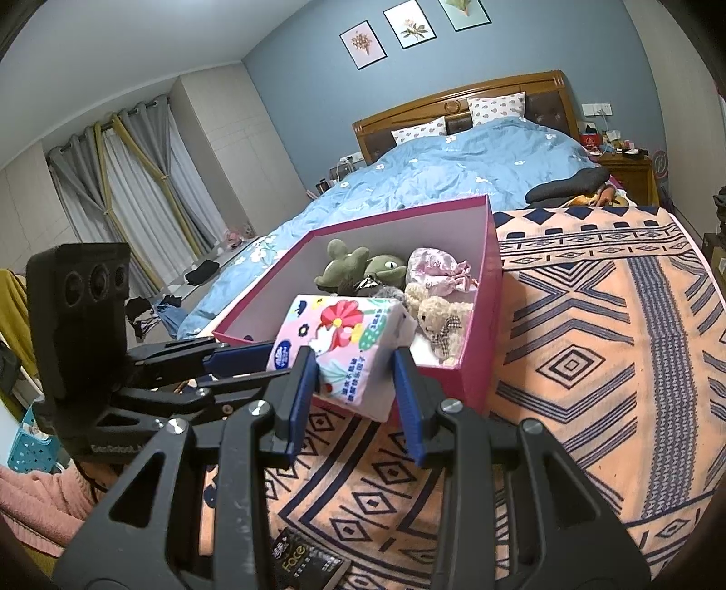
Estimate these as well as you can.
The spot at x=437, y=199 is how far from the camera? It's about 94.7 centimeters away.
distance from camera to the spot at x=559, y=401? It's about 16.9 centimeters away.
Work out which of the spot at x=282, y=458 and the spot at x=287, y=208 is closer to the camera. The spot at x=282, y=458, by the look of it.
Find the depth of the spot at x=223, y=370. About 15.5 centimeters.
